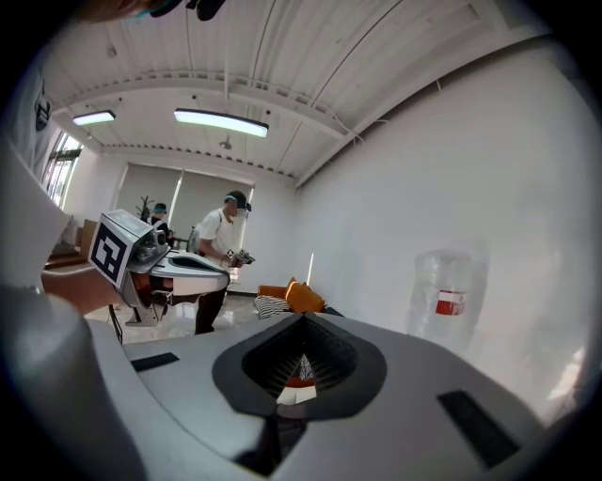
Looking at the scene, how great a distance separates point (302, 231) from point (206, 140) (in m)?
2.43

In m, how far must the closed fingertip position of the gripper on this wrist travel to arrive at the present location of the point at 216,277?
0.12

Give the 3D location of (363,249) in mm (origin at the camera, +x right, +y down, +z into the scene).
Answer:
(529, 70, 1216)

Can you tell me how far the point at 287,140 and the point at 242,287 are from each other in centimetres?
277.5

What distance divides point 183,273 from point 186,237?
3.17 m

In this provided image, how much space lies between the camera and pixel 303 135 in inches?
69.32

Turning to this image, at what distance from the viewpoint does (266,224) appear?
9.356 feet

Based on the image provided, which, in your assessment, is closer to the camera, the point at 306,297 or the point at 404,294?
the point at 404,294

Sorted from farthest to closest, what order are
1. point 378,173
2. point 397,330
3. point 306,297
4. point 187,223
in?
point 187,223
point 306,297
point 378,173
point 397,330

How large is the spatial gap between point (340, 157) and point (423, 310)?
6.801ft

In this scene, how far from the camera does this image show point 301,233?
101.87 inches

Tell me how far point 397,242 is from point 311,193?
1894mm

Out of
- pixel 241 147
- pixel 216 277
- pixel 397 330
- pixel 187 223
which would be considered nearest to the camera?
pixel 216 277

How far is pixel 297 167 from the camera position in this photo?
8.666 feet

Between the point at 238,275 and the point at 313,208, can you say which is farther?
the point at 238,275

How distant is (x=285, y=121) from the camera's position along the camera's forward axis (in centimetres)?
152.8

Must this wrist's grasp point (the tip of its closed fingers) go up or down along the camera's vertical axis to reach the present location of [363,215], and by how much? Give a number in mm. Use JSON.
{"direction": "up", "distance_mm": 305}

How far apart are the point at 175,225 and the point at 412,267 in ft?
12.13

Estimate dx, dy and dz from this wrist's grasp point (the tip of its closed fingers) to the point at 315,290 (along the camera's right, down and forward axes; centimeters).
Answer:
(15.0, 59.4, 169.3)

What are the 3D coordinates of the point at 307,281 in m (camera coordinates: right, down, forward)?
(0.036, 0.589, 2.047)

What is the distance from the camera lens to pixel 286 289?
2.17m

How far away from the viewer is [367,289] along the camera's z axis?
1081 mm

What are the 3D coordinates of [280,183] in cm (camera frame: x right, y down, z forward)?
(-53.1, -129.2, 298.7)

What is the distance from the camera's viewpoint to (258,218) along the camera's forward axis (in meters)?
2.81

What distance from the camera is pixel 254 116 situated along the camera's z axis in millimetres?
1435

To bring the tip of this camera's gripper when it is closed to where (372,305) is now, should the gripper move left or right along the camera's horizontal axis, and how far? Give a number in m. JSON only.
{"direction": "right", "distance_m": 0.540}

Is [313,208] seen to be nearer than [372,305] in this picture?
No
